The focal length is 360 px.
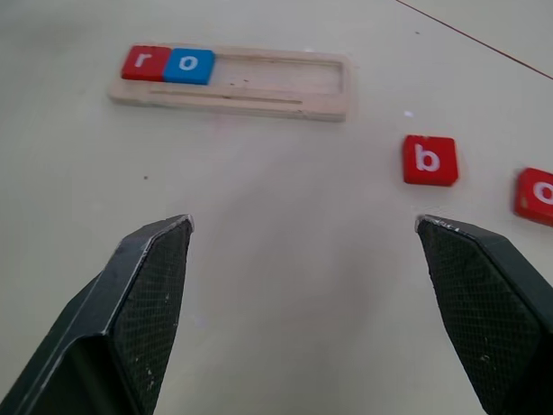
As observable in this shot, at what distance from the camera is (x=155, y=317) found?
7.2cm

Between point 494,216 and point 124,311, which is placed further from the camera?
point 494,216

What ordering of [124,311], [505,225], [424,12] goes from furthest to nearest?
[424,12]
[505,225]
[124,311]

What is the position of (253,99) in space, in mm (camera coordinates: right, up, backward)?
(-16, 76, -251)

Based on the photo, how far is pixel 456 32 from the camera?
277 millimetres

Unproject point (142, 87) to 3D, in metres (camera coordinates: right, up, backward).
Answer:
(-0.096, 0.086, -0.254)

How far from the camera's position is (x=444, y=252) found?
0.087 meters

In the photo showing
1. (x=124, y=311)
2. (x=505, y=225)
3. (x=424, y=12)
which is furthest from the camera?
(x=424, y=12)

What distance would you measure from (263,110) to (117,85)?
0.362ft

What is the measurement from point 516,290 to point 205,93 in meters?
0.232

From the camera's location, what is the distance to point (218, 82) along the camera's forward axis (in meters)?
0.259

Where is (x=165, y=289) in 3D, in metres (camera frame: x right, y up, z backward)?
(-0.025, -0.018, -0.078)

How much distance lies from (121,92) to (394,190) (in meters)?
0.202

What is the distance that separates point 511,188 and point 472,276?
0.555 feet

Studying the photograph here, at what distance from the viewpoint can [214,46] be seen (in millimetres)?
271

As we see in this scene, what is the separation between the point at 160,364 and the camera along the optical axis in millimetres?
74

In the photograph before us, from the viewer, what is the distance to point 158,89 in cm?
25.1

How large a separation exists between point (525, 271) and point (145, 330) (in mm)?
72

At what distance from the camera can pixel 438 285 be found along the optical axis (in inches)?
3.62

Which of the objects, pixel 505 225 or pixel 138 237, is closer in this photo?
pixel 138 237

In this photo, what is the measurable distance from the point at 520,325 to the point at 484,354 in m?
0.014

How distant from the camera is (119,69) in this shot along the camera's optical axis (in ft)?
0.877
